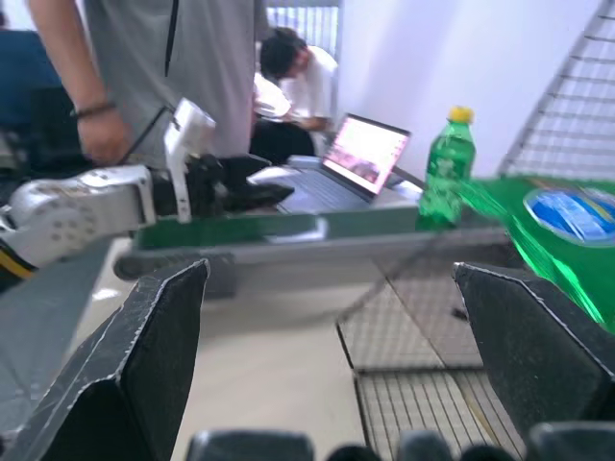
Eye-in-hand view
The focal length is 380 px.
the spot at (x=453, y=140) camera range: 521 mm
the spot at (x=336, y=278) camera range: 469 mm
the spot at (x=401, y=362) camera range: 361 mm
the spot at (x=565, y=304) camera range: 70 mm
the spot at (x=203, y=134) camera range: 381 mm
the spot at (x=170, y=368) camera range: 72 mm
